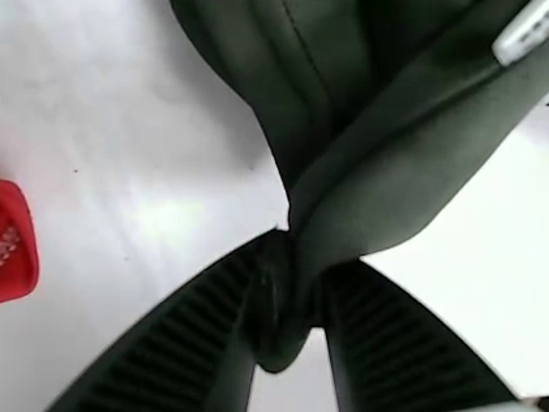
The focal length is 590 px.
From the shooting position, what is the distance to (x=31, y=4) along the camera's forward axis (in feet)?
0.473

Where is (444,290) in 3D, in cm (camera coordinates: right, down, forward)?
(5.3, 2.6, 18.4)

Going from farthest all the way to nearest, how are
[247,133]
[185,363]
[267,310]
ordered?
[247,133], [267,310], [185,363]

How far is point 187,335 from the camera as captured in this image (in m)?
0.101

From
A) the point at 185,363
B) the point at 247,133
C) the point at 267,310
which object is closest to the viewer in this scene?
the point at 185,363

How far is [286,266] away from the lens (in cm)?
12.9

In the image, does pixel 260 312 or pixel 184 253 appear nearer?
pixel 260 312

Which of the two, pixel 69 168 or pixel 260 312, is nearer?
pixel 260 312

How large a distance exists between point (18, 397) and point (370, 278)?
148 millimetres

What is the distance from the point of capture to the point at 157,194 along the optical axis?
16.9 cm

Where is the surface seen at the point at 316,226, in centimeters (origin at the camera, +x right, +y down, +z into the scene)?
(0.9, 0.4, 12.9)

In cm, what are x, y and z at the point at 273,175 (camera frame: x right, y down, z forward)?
(0.0, -0.9, 16.5)

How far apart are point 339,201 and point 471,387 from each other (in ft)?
0.167

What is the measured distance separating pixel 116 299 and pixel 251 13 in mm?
101

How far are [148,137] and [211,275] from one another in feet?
0.191

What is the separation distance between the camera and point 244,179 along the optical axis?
0.545 feet

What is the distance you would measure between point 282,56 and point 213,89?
25 mm

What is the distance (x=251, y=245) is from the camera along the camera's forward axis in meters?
0.128

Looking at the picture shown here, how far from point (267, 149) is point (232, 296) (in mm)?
59

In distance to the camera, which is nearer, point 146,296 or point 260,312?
point 260,312

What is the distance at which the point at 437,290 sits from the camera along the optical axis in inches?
7.23

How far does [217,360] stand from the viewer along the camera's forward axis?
9.6cm

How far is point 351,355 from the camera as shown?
97 mm
